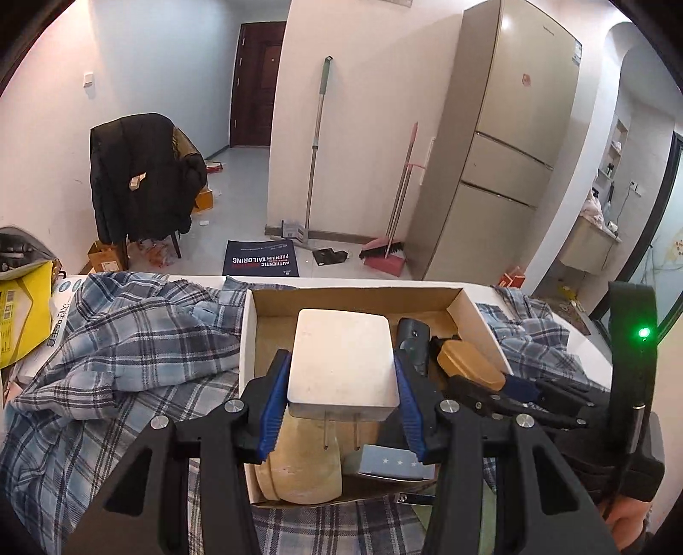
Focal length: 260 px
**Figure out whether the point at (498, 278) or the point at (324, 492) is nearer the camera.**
point at (324, 492)

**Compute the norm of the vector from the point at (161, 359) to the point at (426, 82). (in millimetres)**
1628

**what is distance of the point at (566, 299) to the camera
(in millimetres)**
1855

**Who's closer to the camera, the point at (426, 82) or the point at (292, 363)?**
point at (292, 363)

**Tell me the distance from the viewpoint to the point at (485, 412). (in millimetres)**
137

